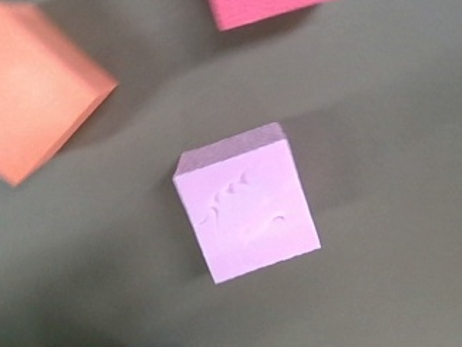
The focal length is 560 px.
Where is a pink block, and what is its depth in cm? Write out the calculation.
Position in the image: (238, 186)
Opposite edges: (191, 221), (299, 183)
Apparent size = √((299 - 191)² + (221 - 183)²) = 114 px
Physical size ≈ 5.9 cm
Distance from the camera = focal length · physical size / apparent size = 560 · 5.9 / 114 = 29.0 cm
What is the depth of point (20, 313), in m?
0.345
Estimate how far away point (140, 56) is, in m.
0.318
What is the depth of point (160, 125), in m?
0.329
